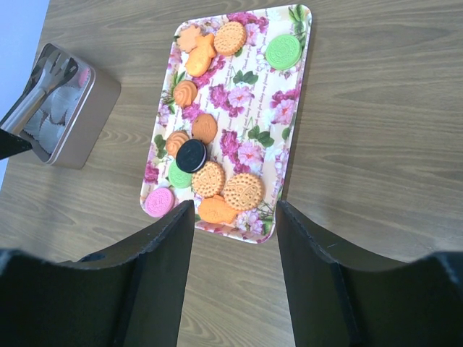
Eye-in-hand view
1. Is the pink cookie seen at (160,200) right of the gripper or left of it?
Left
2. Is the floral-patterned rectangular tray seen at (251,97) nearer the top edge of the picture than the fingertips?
Yes
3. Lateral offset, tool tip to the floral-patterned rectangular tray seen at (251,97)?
23 millimeters right
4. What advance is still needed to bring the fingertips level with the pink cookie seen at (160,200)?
144 millimeters
